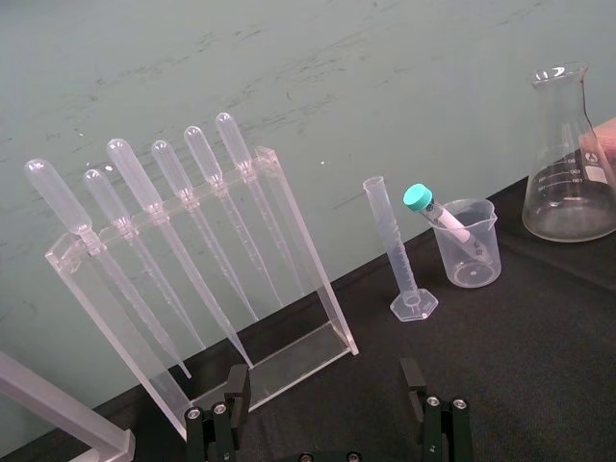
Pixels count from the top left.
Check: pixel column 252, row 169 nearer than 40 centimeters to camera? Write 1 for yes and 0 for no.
1
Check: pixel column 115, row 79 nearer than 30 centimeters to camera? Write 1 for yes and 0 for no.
0
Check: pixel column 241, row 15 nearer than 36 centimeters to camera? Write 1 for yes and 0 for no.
0
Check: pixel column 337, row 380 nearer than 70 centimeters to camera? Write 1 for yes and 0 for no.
1
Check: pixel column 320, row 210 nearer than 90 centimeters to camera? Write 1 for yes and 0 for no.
1
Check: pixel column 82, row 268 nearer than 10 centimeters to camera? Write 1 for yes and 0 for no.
0
